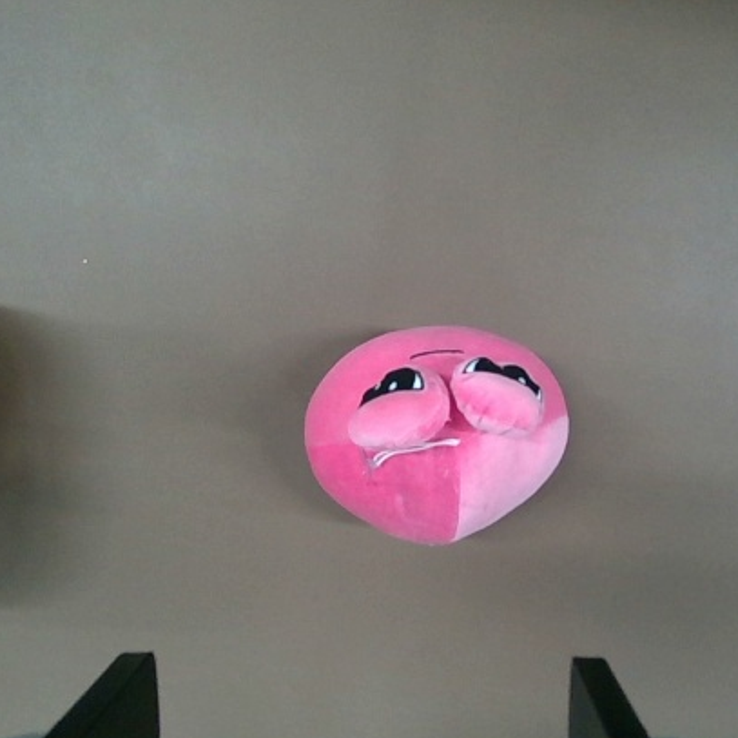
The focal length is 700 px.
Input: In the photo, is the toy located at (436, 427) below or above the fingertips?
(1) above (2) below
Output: 1
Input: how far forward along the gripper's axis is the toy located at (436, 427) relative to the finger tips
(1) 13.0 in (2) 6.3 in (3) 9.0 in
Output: 3
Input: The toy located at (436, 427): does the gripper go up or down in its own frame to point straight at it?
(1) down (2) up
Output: 2
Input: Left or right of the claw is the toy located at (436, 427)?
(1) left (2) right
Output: 2
